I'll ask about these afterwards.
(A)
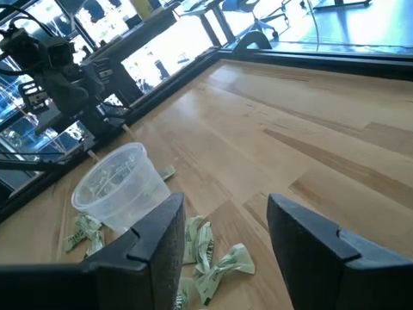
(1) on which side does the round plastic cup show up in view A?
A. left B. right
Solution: A
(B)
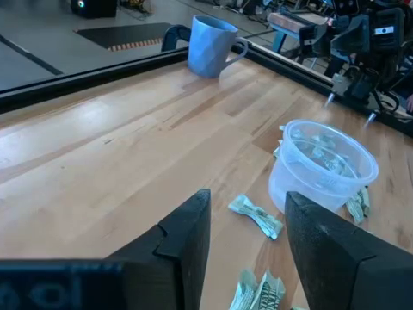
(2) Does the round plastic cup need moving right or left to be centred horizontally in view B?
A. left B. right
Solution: A
